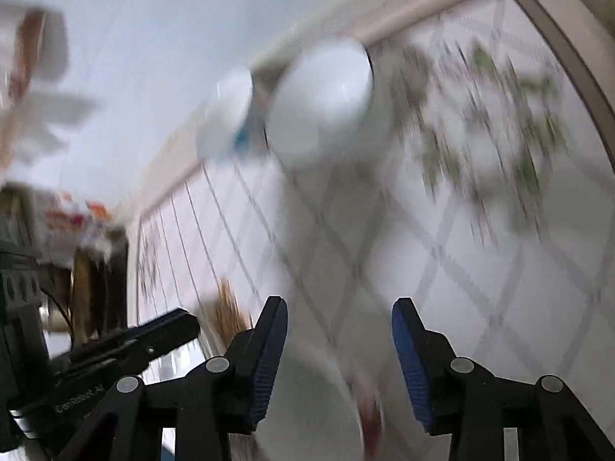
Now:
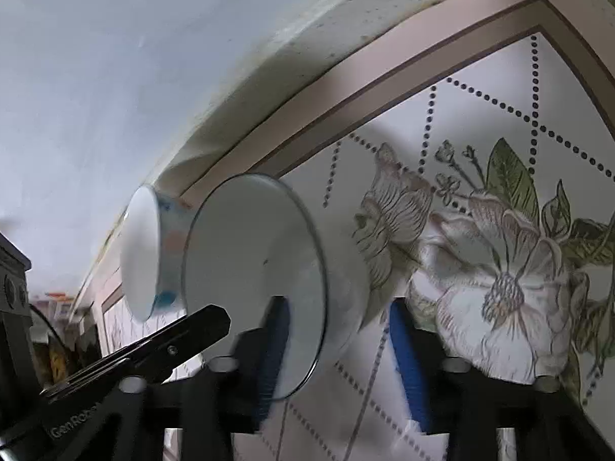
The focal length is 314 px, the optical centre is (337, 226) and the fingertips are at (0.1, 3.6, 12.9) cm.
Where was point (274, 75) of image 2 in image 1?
[345, 9]
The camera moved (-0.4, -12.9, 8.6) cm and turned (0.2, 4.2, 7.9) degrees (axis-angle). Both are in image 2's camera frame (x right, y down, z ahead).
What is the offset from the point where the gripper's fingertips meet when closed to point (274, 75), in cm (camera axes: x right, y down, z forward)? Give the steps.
In image 1: (345, 9)
Lens distortion: too large to triangulate
Depth by eye ≈ 18.7 cm
Right of the camera ≈ -4.1 cm
Down from the camera ≈ -10.0 cm
From the fingertips = (right, down, depth) - fingertips = (-4.1, -10.0, 18.7) - (0.1, 3.6, 12.9) = (-4.2, -13.6, 5.8) cm
Between the fingers? no
